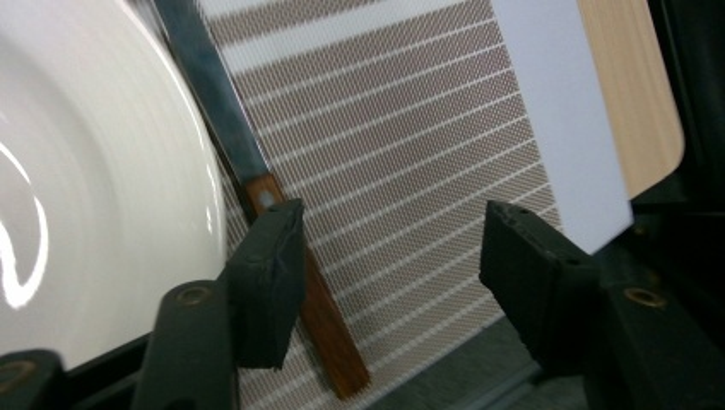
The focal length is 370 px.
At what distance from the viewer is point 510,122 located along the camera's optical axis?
18.9 cm

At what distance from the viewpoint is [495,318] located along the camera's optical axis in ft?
0.630

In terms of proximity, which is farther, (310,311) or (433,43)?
(433,43)

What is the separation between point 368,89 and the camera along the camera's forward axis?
0.164m

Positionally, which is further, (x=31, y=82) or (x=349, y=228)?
(x=349, y=228)

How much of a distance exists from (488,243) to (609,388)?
44 millimetres

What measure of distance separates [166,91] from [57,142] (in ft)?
0.130

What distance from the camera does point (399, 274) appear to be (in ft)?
0.565

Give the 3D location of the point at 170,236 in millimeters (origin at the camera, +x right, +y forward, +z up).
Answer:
(-58, 113, -10)

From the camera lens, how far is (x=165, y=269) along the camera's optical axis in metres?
0.113

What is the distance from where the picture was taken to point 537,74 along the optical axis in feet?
0.637

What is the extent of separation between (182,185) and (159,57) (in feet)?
0.125

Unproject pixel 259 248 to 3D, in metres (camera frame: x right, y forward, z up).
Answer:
(-0.021, 0.078, -0.009)

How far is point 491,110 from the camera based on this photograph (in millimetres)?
185

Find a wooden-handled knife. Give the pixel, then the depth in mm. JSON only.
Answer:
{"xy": [327, 328], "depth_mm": 150}

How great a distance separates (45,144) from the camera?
115mm

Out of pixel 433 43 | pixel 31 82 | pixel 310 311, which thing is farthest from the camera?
pixel 433 43

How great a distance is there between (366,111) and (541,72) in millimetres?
101
